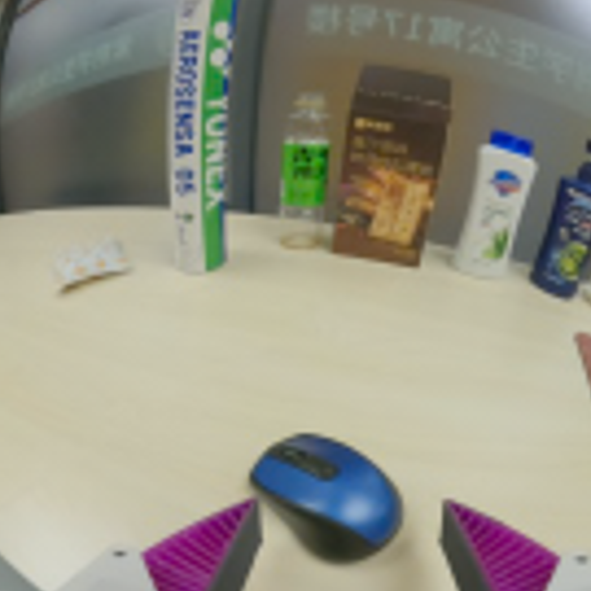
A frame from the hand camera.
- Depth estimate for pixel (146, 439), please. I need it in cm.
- Approximately 24.5 cm
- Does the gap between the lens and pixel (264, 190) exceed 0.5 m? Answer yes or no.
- Yes
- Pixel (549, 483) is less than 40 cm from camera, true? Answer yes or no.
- Yes
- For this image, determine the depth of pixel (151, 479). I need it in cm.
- Approximately 21.7 cm
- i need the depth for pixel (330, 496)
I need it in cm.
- Approximately 17.4 cm
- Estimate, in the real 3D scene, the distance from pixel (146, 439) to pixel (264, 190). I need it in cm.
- Approximately 57.7 cm
